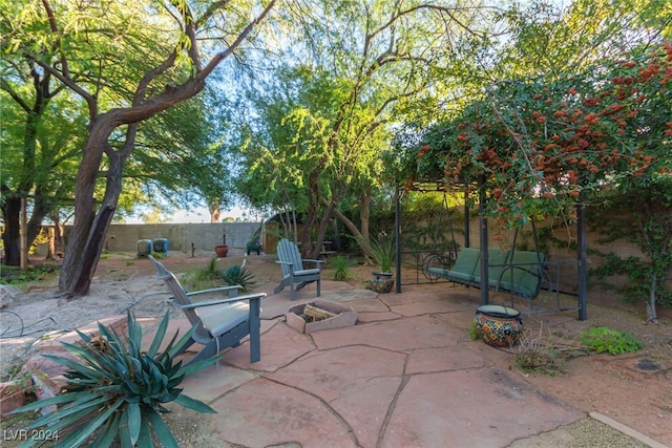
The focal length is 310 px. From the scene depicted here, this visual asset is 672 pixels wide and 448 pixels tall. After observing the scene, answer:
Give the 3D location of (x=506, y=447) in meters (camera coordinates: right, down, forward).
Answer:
(0.82, 1.07, 1.50)

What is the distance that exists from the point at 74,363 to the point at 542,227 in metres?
5.27

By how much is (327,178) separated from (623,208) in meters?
4.91

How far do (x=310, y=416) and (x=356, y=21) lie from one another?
5.63 metres

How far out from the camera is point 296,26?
5.21m

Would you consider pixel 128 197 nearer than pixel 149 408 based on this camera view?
No

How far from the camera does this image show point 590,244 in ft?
12.9

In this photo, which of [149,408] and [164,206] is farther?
[164,206]

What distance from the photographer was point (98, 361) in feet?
5.51

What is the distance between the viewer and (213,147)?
17.3ft

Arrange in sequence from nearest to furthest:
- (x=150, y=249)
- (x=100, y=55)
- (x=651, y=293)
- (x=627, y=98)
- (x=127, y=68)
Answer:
(x=627, y=98), (x=651, y=293), (x=100, y=55), (x=127, y=68), (x=150, y=249)

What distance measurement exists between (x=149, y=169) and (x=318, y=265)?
532 centimetres

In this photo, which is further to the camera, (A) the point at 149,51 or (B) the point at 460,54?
(A) the point at 149,51

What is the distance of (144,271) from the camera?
312 inches

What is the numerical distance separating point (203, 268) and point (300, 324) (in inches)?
214

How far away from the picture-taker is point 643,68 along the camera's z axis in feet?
6.58

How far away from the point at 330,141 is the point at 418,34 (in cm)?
228

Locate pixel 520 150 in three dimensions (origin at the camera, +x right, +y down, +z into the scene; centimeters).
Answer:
(131, -52, 223)

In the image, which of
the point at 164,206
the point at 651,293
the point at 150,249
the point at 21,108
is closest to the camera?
the point at 651,293

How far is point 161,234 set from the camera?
14641 millimetres

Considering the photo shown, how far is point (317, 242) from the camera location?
7.27 meters

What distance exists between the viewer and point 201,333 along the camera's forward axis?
2.30 metres

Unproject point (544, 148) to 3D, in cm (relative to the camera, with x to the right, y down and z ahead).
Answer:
(145, -52, 218)
